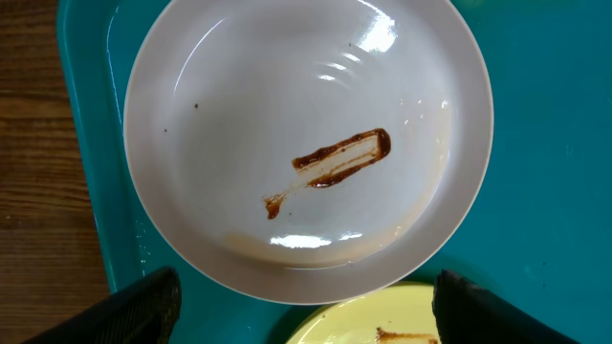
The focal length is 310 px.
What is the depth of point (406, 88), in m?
0.164
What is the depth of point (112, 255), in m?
0.183
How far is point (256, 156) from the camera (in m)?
0.172
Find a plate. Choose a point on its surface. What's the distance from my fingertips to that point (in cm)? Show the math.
Where the fingertips would meet: at (305, 282), depth ≈ 9.5 cm
Plate: at (309, 110), depth ≈ 16.6 cm
Ahead = object depth - fingertip depth = 16.6 - 9.5 = 7.1 cm
Right of the fingertips ≈ 0.1 cm
Down from the fingertips ≈ -6.7 cm
Distance = sqrt(ahead^2 + right^2 + down^2) = sqrt(7.1^2 + 0.1^2 + (-6.7)^2) = 9.8 cm
